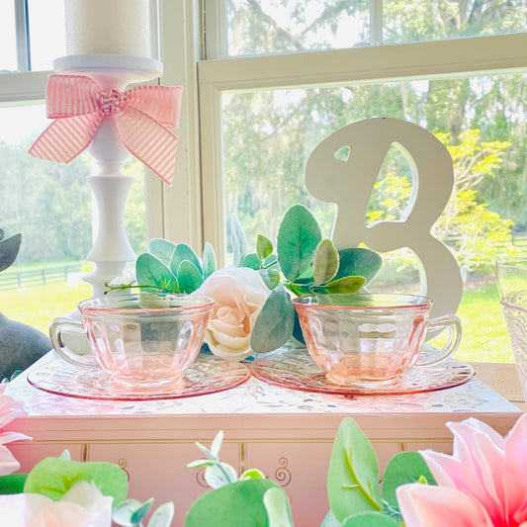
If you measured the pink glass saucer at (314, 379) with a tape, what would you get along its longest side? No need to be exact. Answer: 15 cm
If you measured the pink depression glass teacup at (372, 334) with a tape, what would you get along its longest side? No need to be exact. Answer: 10 cm
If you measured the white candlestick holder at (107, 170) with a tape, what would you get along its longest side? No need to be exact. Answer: 24 cm
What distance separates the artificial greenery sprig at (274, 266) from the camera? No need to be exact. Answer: 73 cm
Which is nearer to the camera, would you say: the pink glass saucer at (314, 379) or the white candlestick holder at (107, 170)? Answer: the pink glass saucer
